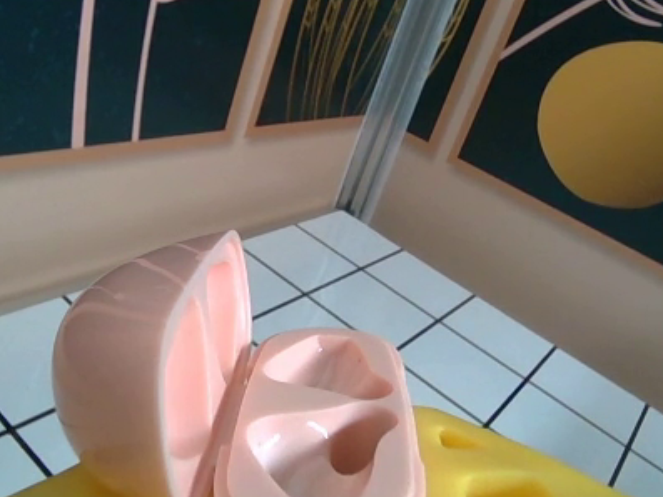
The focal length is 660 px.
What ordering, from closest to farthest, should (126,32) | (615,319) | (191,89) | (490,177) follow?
1. (126,32)
2. (191,89)
3. (615,319)
4. (490,177)

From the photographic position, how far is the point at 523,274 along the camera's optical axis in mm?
792

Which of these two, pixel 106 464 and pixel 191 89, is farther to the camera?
pixel 191 89

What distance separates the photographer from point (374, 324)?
0.634 metres

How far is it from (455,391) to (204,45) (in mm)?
367

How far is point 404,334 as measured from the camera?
2.088 feet

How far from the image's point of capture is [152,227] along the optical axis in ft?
2.029

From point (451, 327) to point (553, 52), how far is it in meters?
0.323

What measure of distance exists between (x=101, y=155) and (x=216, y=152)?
13.6cm

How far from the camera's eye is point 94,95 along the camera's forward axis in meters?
0.485

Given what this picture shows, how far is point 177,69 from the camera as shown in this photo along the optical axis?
53.7 centimetres

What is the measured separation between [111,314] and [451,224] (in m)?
0.783

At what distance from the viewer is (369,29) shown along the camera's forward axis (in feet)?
2.395

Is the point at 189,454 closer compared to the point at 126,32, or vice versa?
the point at 189,454

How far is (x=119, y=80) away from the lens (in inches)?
19.53

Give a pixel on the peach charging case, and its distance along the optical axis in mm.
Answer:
(323,461), 77 mm

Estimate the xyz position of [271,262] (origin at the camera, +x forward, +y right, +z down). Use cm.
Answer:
(66.8, -6.1, 1.4)

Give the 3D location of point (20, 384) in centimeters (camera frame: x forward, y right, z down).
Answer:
(43.2, -20.4, 8.9)
